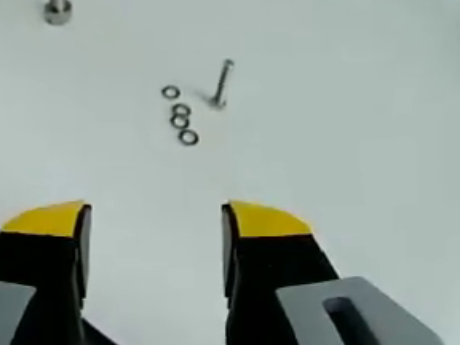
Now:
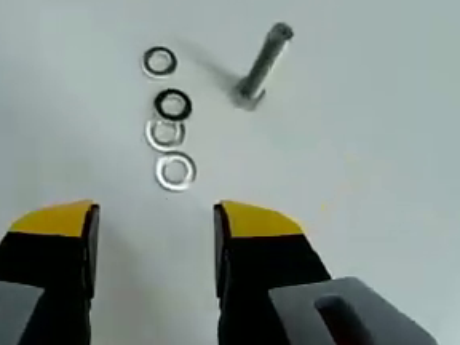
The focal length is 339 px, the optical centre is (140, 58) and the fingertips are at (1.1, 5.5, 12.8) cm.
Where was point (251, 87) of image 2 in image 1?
[219, 96]
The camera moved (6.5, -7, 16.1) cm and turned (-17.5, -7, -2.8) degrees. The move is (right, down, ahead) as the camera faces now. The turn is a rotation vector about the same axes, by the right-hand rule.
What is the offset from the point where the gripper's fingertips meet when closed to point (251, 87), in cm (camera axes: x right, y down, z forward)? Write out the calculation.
Match in image 1: (219, 96)
Lens distortion: small
Corrected for the turn = (219, 96) rotated by (17.5, 7, 2.8) degrees = (266, -4)
Disparity in y = -4 - 87 = -91 px
Pixels from centre = -4 - 58 = -62 px
Depth = (focal length × move down - pixels from centre × move ahead) / disparity = (339 × (-7) - (-62) × 16.1) / (-91) = (-2373 - (-998.2)) / (-91) = -1374.8 / (-91) = 15.1 cm
Right of the camera ≈ 5.2 cm
Down from the camera ≈ 1.3 cm
Offset = (right, down, depth) - fingertips = (5.2, 1.3, 15.1) - (1.1, 5.5, 12.8) = (4.1, -4.2, 2.3) cm
Between the fingers? no
